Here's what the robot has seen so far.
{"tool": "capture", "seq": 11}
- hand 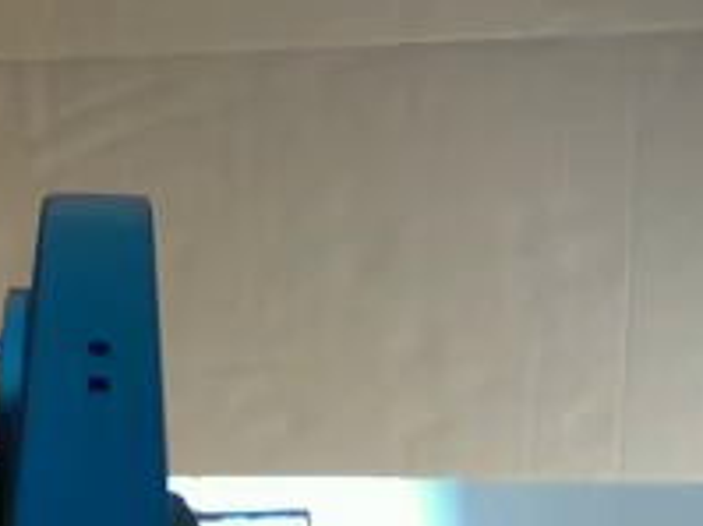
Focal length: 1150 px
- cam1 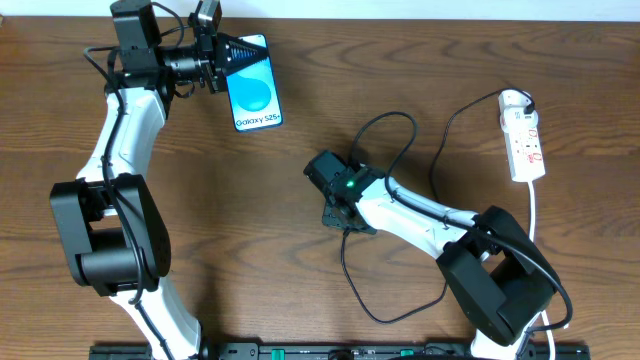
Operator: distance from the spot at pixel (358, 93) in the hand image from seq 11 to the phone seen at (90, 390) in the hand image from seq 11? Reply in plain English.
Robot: About 900 mm, straight-line.
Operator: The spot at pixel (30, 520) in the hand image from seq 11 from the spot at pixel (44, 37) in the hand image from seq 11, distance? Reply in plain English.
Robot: It's about 906 mm.
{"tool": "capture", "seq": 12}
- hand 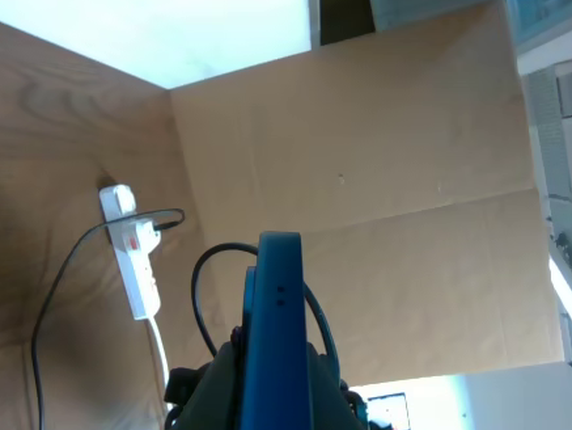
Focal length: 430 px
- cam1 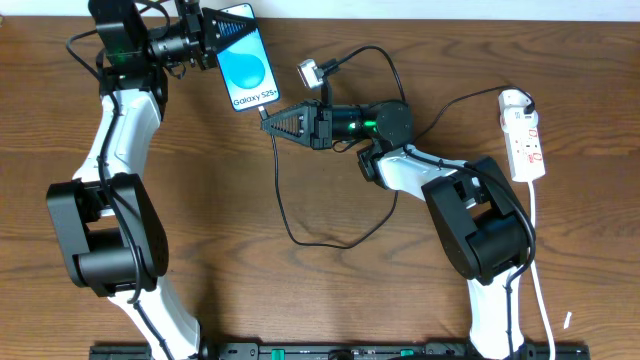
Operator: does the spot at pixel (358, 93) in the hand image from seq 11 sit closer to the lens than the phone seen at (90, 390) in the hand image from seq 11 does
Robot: no
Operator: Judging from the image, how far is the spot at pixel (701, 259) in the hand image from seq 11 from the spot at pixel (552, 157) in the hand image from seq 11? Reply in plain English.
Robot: Approximately 149 mm.
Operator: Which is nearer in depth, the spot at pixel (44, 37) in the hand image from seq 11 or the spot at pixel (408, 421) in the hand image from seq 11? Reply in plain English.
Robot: The spot at pixel (44, 37) in the hand image from seq 11 is closer.
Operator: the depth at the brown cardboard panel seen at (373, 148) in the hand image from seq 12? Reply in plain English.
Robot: Its depth is about 956 mm.
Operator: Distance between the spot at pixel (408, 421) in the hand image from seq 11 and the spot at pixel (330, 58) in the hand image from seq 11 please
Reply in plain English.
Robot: Estimated: 333 mm.
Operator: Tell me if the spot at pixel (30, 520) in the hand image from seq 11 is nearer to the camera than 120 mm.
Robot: yes
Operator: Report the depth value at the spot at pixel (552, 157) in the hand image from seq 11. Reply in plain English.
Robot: It's roughly 1009 mm from the lens.
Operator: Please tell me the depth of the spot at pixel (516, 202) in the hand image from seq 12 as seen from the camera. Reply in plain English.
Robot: Around 929 mm.
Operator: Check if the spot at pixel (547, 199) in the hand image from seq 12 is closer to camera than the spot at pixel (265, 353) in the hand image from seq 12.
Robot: no
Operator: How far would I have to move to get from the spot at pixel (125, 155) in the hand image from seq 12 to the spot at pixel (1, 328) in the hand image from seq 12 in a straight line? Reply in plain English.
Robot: I'd say 396 mm.
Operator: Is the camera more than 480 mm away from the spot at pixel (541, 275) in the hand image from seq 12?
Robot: yes
